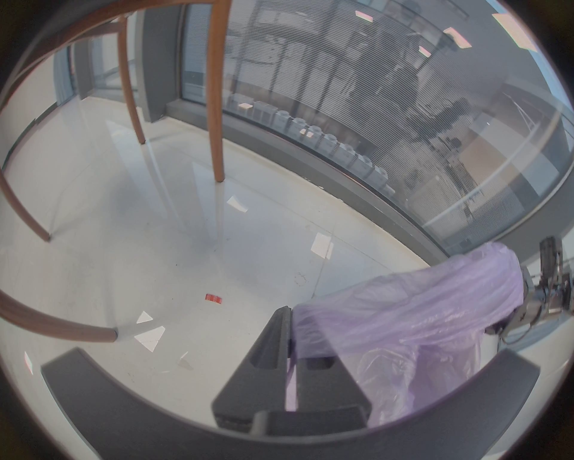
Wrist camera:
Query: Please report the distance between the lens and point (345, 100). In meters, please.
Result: Approximately 0.32m
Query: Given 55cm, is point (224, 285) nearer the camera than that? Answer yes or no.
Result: Yes
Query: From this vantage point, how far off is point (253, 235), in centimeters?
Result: Approximately 33cm
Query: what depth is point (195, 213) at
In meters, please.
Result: Approximately 0.31m
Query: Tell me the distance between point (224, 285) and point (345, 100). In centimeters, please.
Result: Approximately 52cm
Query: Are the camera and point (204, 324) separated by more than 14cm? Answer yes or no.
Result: Yes
